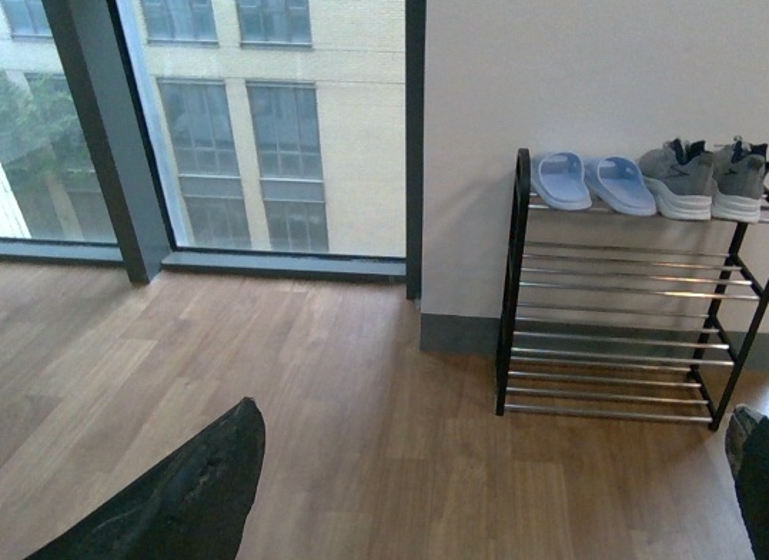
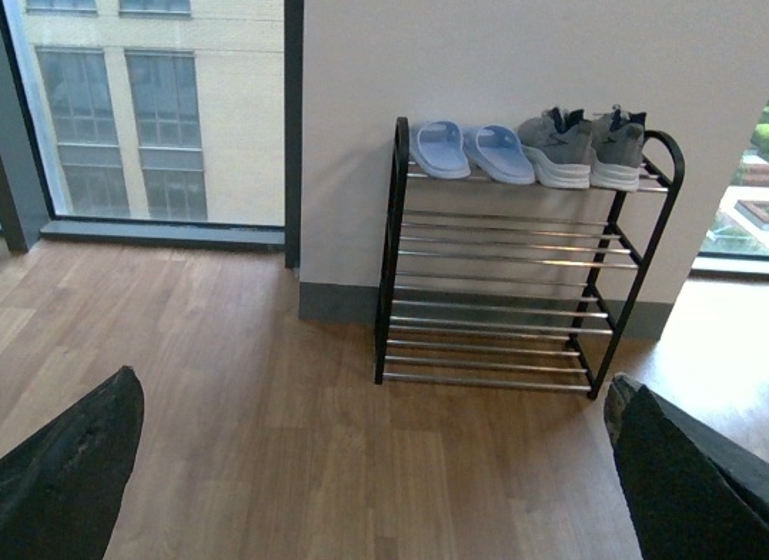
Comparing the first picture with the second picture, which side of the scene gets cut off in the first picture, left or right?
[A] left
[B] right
B
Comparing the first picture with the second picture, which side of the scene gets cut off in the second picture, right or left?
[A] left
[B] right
A
